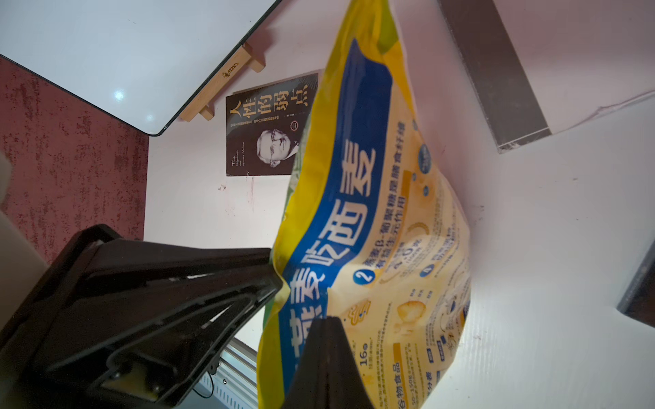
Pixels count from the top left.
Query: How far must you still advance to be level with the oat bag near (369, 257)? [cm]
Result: 2.8 cm.
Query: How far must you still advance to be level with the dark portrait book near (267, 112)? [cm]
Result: 36.0 cm.
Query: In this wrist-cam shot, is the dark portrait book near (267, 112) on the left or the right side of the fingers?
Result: Left.
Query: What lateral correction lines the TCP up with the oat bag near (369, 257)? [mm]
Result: 22 mm to the right.
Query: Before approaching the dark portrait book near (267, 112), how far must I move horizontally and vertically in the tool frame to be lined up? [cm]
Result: 10.2 cm to the left, 3.6 cm up.
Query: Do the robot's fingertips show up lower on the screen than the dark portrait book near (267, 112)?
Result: Yes.
